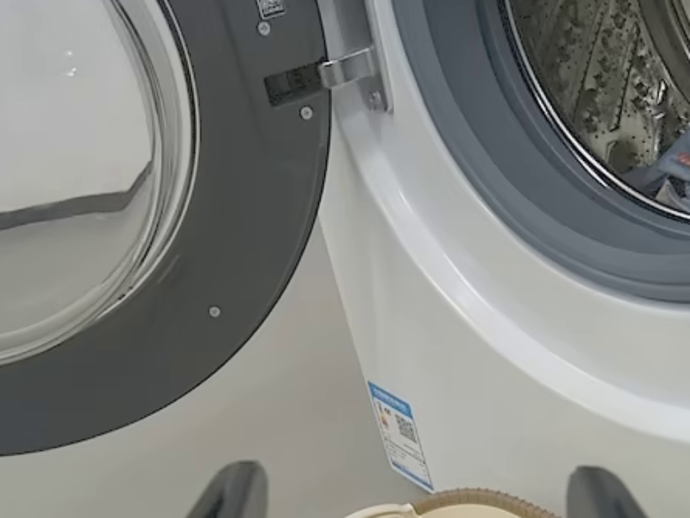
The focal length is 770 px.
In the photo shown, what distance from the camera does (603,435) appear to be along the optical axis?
0.438m

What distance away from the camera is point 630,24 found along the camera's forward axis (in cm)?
55.6

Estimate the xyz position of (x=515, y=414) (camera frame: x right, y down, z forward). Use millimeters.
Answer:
(118, 107, 506)

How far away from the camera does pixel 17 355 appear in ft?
1.516

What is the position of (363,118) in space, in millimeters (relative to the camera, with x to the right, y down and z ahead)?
(14, -95, 535)

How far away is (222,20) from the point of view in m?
0.463

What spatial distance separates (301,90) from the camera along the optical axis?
1.632 feet

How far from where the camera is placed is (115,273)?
480mm

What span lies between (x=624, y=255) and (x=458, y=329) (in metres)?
0.151

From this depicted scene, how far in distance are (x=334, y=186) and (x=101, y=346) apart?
204 mm

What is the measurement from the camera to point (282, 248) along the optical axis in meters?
0.524

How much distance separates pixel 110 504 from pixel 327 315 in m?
0.409

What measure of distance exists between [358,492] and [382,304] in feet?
0.797

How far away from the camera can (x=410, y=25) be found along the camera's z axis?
0.469 metres

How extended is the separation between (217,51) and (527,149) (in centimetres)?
19.4

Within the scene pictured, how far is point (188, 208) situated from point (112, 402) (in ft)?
0.501

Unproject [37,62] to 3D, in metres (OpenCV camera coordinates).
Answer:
(-0.163, -0.103, 0.426)

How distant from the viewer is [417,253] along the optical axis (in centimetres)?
52.7
